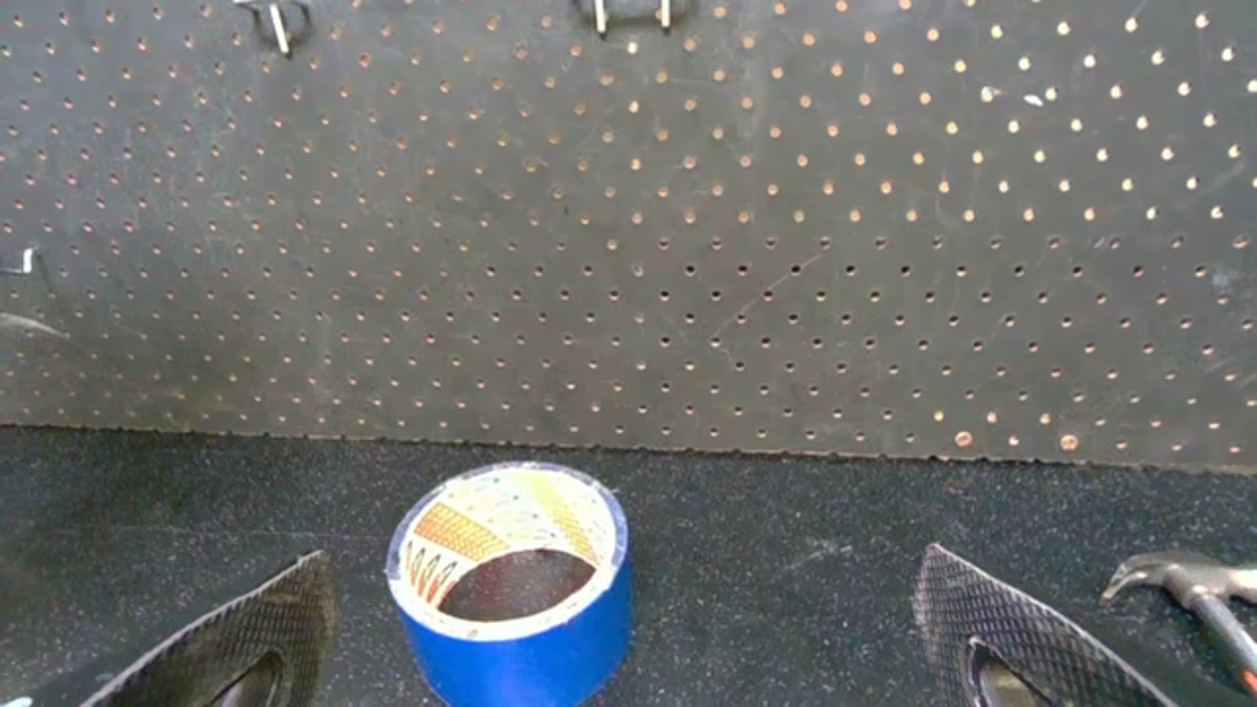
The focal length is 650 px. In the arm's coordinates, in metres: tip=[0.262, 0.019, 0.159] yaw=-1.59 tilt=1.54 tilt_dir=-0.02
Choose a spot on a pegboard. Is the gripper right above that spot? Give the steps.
Pegboard: pixel (686, 234)
Going straight down, the gripper lands: below the picture
Error right in the picture ≈ 0.024 m
Error up in the picture ≈ 0.234 m
Picture right, in the arm's axes = (cos(yaw), sin(yaw)) = (cos(-1.59), sin(-1.59)) = (-0.019, -1.000)
Picture up, in the arm's axes = (-sin(yaw), cos(yaw)) = (1.000, -0.019)
Move = error right × picture right + error up × picture up = 0.024 × (-0.019, -1.000) + 0.234 × (1.000, -0.019) = (0.234, -0.028) m
Target = tip + move = (0.262, 0.019) + (0.234, -0.028) = (0.496, -0.009) m
Length of the move = √(0.234² + (-0.028)²) = 0.236 m
Lined up (within 0.02 m)? 0.236 ≥ 0.02, so no
